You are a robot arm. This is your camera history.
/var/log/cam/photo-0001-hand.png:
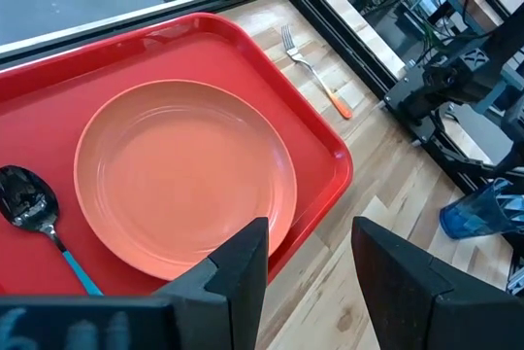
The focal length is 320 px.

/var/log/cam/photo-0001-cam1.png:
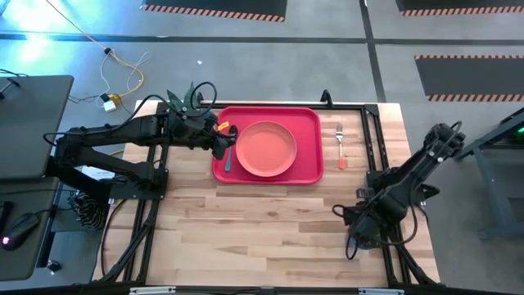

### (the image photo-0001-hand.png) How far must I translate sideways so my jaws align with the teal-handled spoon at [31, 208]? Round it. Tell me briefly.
Taken left-right from the claw, the teal-handled spoon at [31, 208] is located 24 cm left.

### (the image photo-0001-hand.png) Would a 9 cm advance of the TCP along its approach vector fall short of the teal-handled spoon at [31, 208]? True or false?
true

